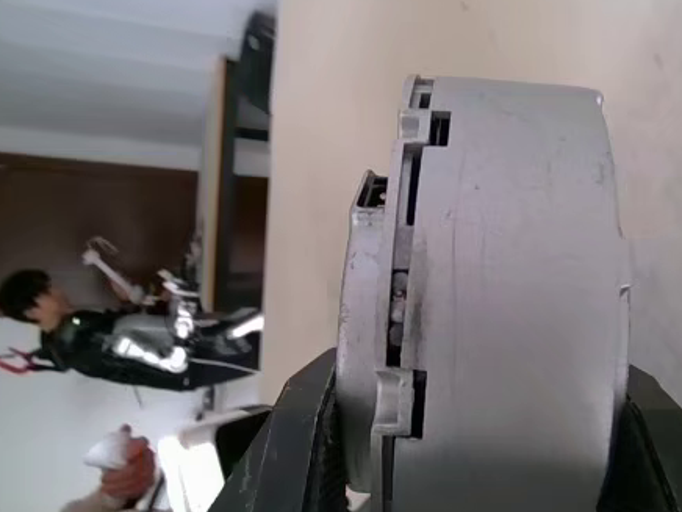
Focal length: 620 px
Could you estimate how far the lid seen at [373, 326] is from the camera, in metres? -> 0.080
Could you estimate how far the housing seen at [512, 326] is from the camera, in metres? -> 0.075
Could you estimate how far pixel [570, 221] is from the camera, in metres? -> 0.078
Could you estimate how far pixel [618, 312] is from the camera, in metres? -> 0.073
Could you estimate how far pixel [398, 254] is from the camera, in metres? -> 0.079
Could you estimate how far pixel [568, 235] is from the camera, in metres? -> 0.077
